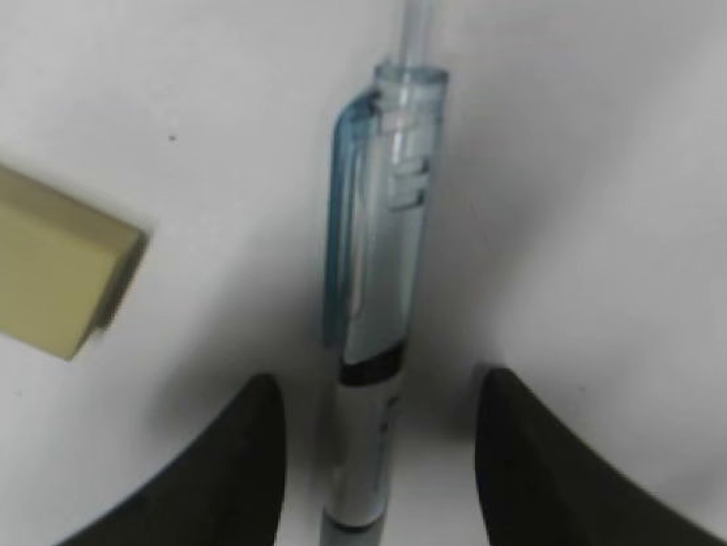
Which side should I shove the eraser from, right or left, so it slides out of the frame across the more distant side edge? left
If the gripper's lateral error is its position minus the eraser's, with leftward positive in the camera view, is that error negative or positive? negative
